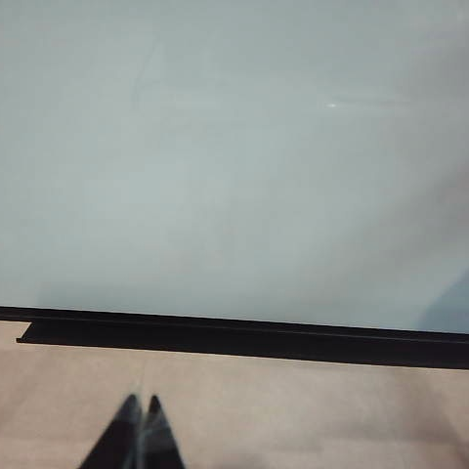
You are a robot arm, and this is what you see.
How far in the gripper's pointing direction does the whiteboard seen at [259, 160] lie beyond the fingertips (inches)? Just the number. 15.1
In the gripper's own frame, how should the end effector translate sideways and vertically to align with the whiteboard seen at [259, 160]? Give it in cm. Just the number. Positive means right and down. [8.5, 7.8]
